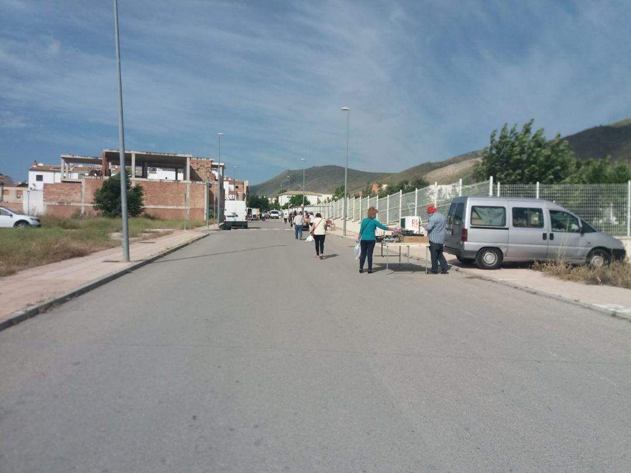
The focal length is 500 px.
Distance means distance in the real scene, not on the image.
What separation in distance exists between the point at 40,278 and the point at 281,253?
32.3 feet

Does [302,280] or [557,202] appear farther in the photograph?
[557,202]

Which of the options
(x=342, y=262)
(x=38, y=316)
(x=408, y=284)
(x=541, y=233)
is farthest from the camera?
(x=342, y=262)

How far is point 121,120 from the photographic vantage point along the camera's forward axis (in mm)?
14672

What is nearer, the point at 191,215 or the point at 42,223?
the point at 42,223

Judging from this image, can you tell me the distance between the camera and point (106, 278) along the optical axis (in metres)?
11.4

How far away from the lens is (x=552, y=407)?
4.40 meters

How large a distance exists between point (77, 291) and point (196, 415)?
654cm

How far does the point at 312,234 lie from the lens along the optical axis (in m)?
17.6

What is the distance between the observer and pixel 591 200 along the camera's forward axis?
63.4ft

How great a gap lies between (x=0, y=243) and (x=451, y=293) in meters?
13.6

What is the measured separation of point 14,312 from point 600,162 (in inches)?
980

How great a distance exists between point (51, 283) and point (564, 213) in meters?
13.0

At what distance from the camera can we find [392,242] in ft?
47.3

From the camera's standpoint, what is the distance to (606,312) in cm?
843

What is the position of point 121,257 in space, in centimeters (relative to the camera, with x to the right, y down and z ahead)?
(-628, 67, 1614)

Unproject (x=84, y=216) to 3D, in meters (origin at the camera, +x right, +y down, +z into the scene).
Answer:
(-21.81, -1.90, 47.09)

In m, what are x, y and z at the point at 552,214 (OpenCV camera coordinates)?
(6.59, -0.61, 13.88)

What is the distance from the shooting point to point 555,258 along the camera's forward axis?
1373 cm

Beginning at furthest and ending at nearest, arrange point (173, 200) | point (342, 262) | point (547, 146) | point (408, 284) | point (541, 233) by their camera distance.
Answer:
point (173, 200) > point (547, 146) > point (342, 262) > point (541, 233) > point (408, 284)

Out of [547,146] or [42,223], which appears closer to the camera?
[547,146]

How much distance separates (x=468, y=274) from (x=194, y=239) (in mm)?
16882

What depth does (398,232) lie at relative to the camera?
15.2 metres
